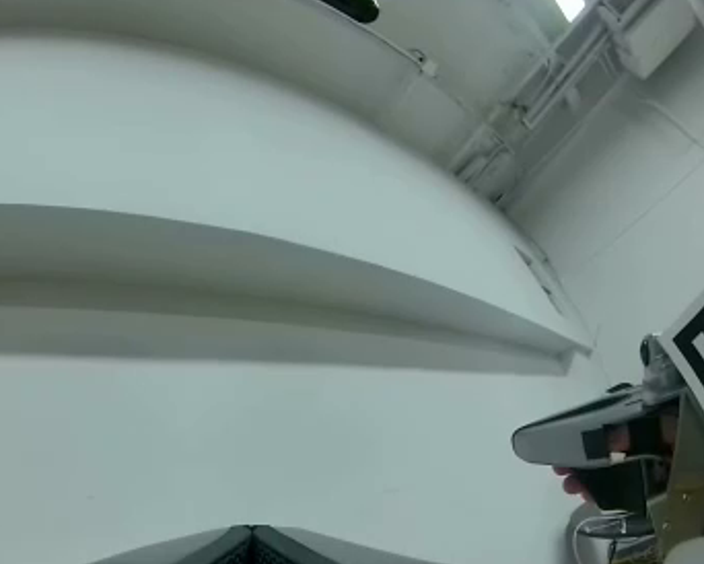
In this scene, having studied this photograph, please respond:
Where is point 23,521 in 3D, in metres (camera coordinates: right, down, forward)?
(-0.374, 0.267, 0.155)

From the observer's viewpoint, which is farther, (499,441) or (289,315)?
(499,441)

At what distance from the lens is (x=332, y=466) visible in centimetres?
49.2

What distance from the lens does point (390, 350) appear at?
0.824 metres

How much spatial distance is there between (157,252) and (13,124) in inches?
17.15

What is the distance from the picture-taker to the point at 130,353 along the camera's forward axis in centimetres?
40.1

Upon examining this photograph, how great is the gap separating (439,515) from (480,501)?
18.9 cm

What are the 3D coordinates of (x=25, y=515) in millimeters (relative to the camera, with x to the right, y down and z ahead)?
(-375, 261, 161)

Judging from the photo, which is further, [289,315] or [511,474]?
[511,474]

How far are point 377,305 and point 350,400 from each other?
0.949 feet

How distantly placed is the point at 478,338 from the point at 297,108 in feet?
4.024

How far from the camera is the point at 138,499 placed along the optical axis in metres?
0.269

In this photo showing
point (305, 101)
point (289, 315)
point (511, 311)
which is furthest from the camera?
point (305, 101)

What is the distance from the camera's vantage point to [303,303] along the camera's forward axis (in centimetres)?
72.4

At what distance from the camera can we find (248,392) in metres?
0.489

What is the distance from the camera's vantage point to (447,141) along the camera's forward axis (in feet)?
8.575

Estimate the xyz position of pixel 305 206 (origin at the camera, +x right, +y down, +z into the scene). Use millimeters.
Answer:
(-96, -166, 699)

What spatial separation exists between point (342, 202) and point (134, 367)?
0.634 m

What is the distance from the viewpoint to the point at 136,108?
0.642m

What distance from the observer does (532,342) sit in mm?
1591

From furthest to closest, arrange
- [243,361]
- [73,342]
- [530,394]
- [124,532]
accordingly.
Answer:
1. [530,394]
2. [243,361]
3. [73,342]
4. [124,532]

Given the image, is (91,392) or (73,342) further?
(73,342)

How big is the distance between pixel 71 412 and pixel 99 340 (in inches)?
5.20
